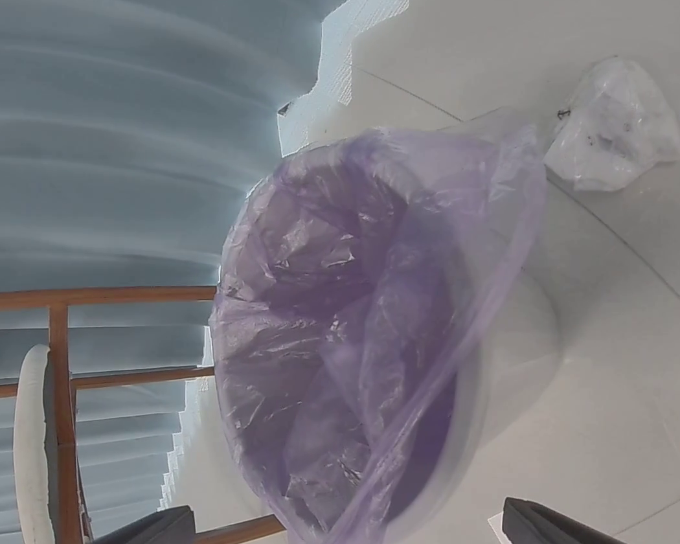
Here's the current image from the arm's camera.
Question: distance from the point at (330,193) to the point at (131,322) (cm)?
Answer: I'd say 65.2 centimetres.

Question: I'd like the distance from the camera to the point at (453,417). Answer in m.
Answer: 0.108 metres.

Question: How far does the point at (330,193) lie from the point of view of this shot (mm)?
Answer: Roughly 191 millimetres.

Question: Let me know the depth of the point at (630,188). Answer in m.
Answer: Somewhere near 0.244 metres.

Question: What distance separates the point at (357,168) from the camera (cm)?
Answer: That's 16.2 centimetres.

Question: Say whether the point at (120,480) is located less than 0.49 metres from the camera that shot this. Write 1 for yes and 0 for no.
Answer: 0

